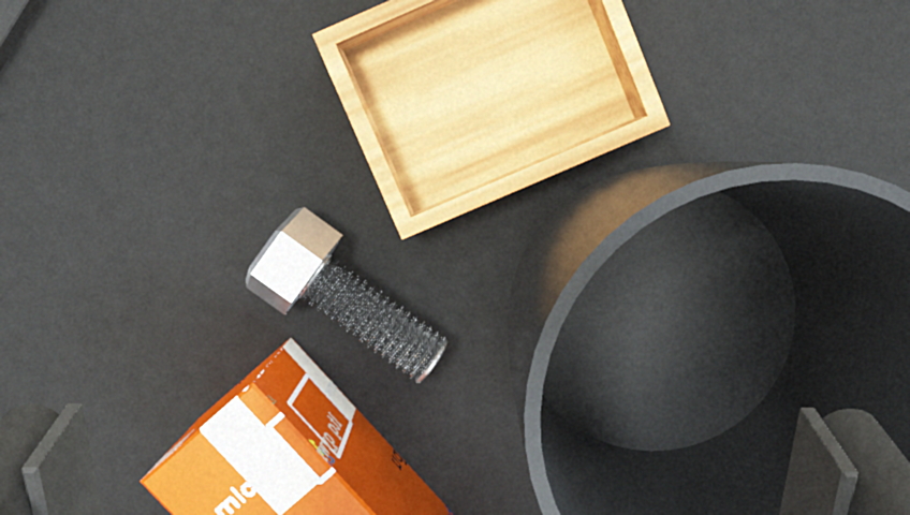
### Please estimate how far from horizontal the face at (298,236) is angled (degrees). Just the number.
59

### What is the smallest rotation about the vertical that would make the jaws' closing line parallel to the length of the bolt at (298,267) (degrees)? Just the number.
36

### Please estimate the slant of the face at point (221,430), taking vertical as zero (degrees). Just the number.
90

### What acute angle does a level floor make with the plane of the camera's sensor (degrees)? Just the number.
7

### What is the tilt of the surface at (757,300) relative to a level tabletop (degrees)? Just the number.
0

